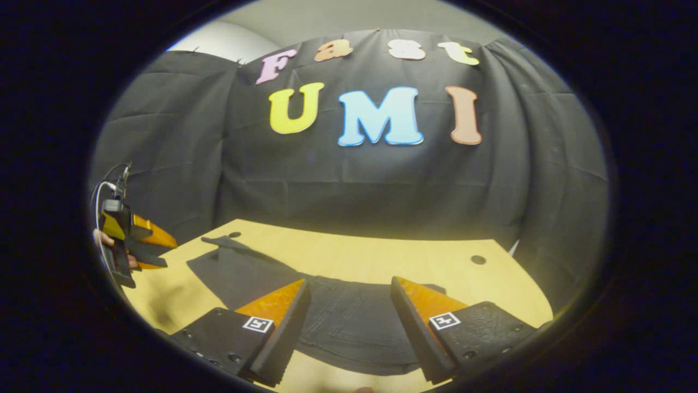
> How far does the surface at <381, 216> sit from the surface at <351, 103>? No need to be exact.
62 centimetres
> what depth is the surface at <445, 90> at
No need to be exact.
57 centimetres
> What is the direct line distance between the surface at <324, 126> and the surface at <445, 90>? No need to be exact.
65 centimetres
> What is the distance between the camera and the surface at <324, 126>? No need to be exact.
79 centimetres
> Distance of the surface at <453, 293> from the lens? No need to be exact.
33 centimetres
> How far does the camera sit from the surface at <351, 103>? No need to be exact.
70 centimetres
> What's the length of the vector from the surface at <447, 179> to the surface at <433, 221>? No need to be exact.
22 centimetres
> how far away is the surface at <447, 179> from the camera in this shot
No need to be exact.
70 centimetres
